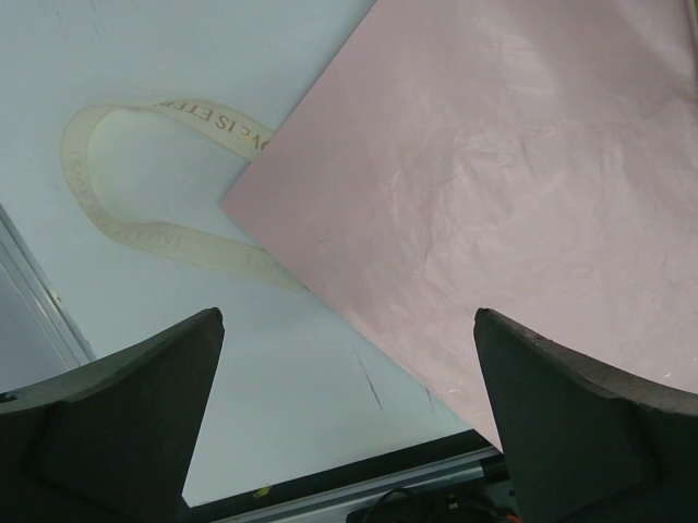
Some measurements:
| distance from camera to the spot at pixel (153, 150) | 28.9 centimeters |
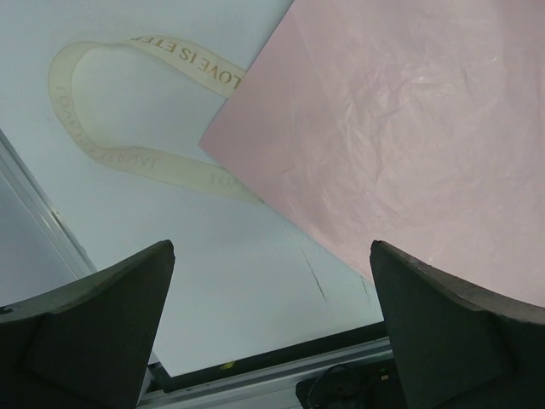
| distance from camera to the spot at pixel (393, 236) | 29.0 centimeters |
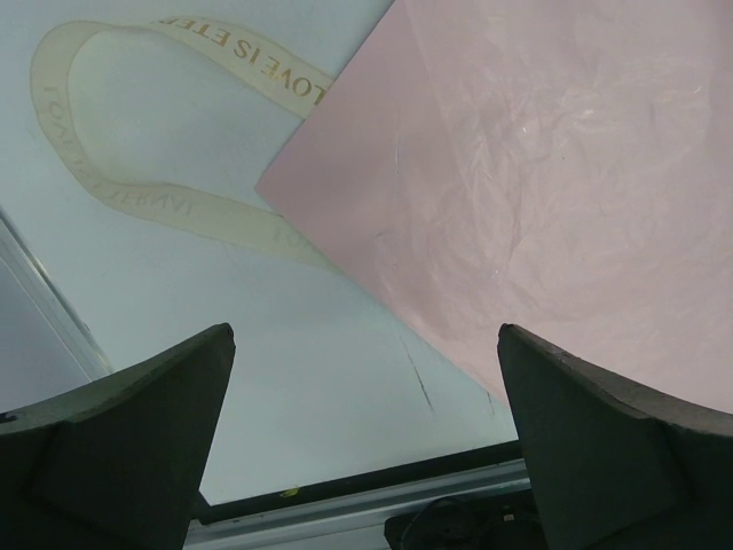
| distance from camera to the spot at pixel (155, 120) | 23.9 centimeters |
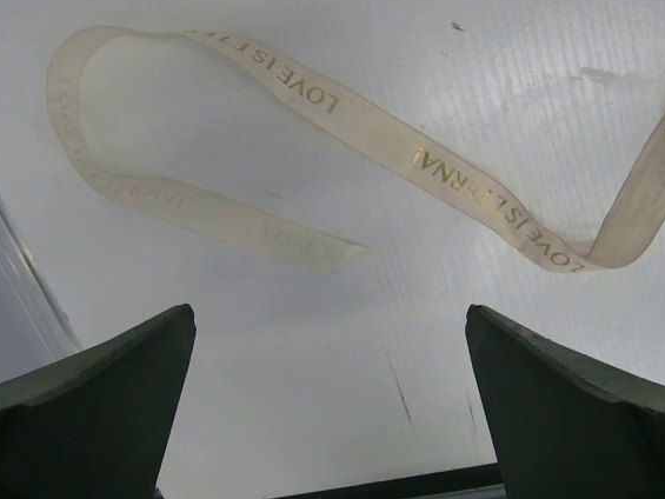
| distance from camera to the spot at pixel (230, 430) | 32.9 centimeters |
